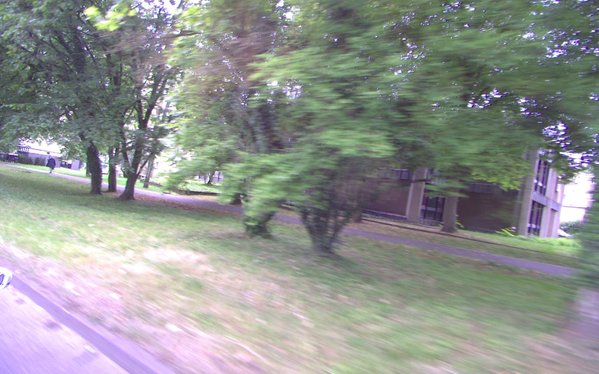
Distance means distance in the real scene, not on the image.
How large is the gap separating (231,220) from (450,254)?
8.09m

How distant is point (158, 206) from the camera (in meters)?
14.4

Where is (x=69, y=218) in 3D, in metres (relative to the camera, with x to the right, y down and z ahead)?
(-5.93, 0.58, 7.90)

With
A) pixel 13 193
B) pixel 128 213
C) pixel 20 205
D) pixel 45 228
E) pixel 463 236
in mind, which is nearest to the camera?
pixel 45 228

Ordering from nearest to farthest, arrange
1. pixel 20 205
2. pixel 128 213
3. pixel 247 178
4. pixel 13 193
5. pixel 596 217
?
1. pixel 596 217
2. pixel 247 178
3. pixel 20 205
4. pixel 128 213
5. pixel 13 193

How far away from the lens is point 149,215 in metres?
10.3

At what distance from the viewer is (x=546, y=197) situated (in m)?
24.0

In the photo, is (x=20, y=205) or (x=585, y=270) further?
(x=20, y=205)

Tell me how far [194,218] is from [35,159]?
5955cm

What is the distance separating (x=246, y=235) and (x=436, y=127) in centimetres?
641

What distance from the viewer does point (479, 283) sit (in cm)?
685

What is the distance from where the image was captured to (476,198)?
22756 millimetres

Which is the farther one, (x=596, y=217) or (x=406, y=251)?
(x=406, y=251)

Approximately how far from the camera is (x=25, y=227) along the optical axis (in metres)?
6.02

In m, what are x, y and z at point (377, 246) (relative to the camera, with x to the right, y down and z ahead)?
(2.54, 1.63, 10.22)

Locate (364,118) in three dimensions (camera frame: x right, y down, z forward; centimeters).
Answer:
(79, -92, 383)

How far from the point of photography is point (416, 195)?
68.2 ft

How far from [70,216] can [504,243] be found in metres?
17.9

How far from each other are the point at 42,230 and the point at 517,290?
9809 millimetres

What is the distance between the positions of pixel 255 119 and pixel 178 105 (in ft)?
8.35

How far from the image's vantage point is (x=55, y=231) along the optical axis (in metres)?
6.31

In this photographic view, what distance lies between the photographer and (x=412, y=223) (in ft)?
67.2

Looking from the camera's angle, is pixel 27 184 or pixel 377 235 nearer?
pixel 377 235
